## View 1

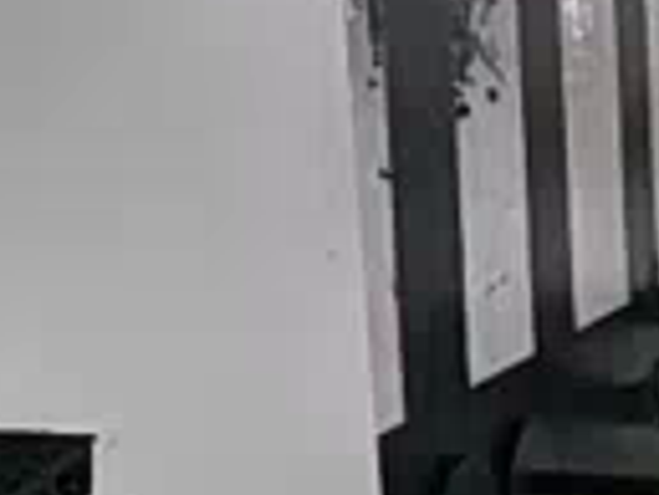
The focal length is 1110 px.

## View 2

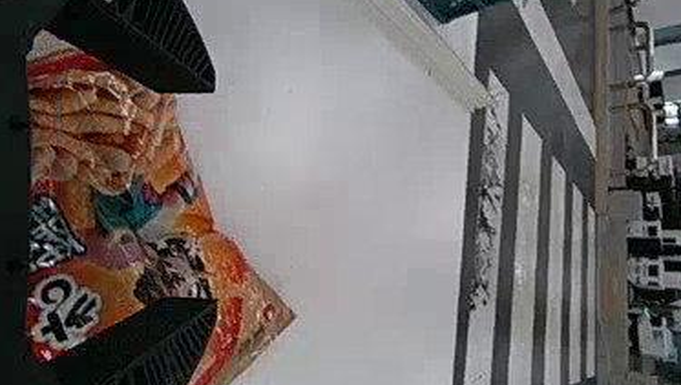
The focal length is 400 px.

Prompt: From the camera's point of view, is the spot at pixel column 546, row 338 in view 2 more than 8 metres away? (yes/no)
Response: no

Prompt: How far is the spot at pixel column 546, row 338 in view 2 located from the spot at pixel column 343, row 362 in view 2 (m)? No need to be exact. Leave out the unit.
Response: 3.8

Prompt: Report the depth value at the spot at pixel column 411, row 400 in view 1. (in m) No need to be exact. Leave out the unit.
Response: 2.3

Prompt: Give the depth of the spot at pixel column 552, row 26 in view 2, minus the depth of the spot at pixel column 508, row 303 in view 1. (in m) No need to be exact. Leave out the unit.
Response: 1.3

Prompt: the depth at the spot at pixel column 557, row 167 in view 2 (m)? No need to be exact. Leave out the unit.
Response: 4.0

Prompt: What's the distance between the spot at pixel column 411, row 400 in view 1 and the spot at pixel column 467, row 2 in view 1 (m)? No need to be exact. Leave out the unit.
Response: 0.9

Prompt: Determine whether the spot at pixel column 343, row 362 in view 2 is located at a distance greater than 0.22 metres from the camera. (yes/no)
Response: yes

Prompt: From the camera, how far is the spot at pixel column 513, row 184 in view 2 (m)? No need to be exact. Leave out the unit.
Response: 3.0

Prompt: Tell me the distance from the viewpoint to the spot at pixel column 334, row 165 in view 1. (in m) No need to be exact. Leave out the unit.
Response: 0.6

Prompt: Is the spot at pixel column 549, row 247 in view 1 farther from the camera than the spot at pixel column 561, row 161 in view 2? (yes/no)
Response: no

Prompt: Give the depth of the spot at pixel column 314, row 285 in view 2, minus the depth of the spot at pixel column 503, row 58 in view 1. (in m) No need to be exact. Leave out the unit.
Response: -2.4

